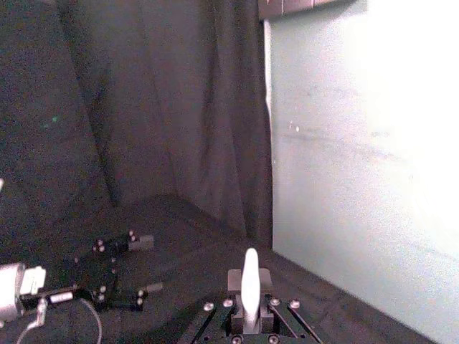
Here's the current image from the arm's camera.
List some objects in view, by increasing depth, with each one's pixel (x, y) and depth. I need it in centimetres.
black curtain: [51, 170]; 69.0 cm
black curtain: [173, 92]; 78.1 cm

